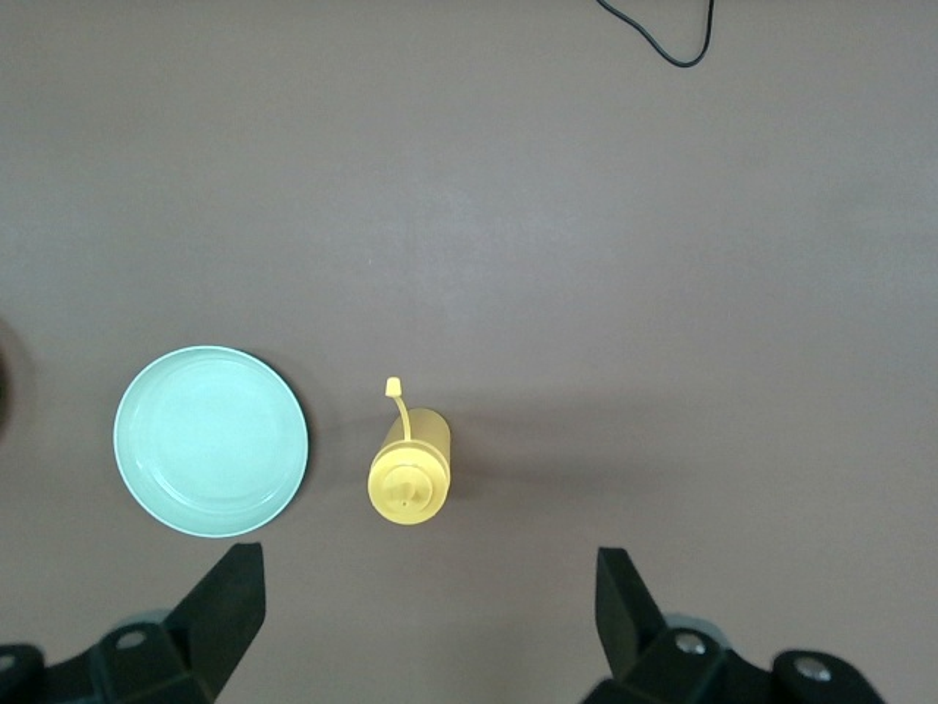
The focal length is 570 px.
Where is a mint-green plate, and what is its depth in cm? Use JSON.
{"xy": [210, 426], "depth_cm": 58.7}
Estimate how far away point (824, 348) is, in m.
0.587
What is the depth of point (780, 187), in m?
0.574
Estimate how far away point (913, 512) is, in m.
0.601
